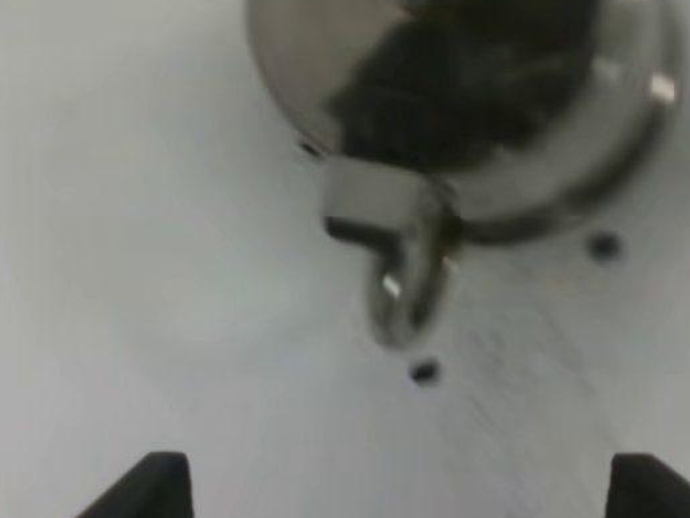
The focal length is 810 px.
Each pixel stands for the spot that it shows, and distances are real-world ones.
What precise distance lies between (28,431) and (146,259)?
0.077 m

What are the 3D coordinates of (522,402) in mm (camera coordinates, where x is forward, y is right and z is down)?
(237, 53, 43)

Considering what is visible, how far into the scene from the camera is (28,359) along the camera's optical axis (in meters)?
0.295

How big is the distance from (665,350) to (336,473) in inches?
4.20

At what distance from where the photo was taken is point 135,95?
0.926 ft

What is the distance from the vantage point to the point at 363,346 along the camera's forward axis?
0.254 metres

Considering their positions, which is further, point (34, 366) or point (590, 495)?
point (34, 366)

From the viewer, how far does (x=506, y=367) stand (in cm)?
23.9

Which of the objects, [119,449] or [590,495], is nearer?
[590,495]

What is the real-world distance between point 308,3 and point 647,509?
109 mm

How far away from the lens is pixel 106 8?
0.286m

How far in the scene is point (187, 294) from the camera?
27.5cm

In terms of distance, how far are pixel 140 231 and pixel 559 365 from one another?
146 millimetres

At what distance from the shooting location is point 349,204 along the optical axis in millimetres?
173

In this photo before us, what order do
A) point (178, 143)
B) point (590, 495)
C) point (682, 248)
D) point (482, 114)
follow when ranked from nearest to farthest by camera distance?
point (590, 495) → point (482, 114) → point (682, 248) → point (178, 143)

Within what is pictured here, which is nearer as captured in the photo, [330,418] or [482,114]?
[482,114]

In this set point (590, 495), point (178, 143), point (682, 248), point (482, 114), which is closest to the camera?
point (590, 495)

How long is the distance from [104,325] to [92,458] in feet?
0.153

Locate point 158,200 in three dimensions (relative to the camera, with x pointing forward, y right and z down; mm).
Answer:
(279, -63, -20)

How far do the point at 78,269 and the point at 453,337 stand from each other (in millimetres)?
135

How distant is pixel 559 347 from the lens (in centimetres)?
23.4

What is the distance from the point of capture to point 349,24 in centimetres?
15.5

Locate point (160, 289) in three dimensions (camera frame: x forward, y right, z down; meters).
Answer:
(0.278, -0.062, 0.010)
